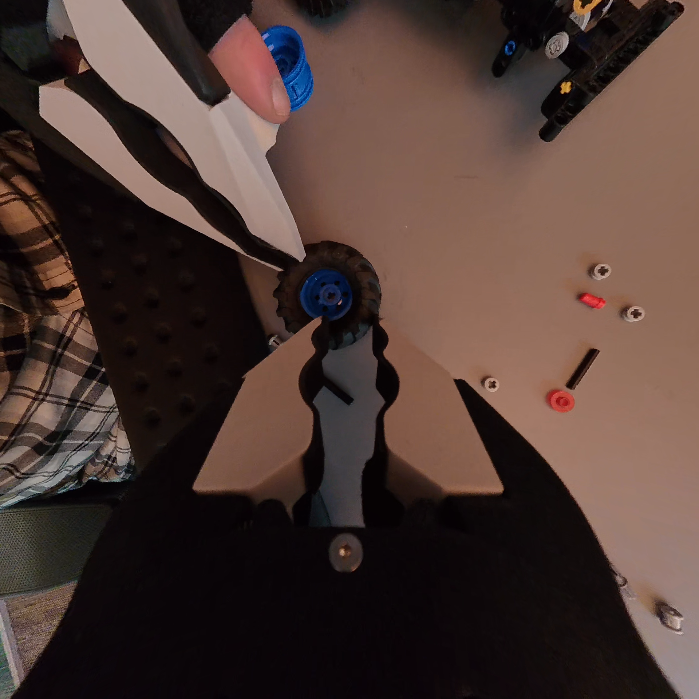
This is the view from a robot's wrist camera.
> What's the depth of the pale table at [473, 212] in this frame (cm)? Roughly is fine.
The distance between the lens and the pale table at [473, 212] is 16 cm.
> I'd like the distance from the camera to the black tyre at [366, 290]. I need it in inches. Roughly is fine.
The black tyre at [366, 290] has a depth from the camera of 6 in.
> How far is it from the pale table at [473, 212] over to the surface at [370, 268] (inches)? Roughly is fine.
Straight-line distance, the pale table at [473, 212] to the surface at [370, 268]: 3 in.
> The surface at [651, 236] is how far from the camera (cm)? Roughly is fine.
In this image, the depth of the surface at [651, 236] is roughly 15 cm.
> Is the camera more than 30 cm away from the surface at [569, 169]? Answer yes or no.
no
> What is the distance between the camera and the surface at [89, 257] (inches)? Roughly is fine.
Measured from the camera, the surface at [89, 257] is 7 in away.
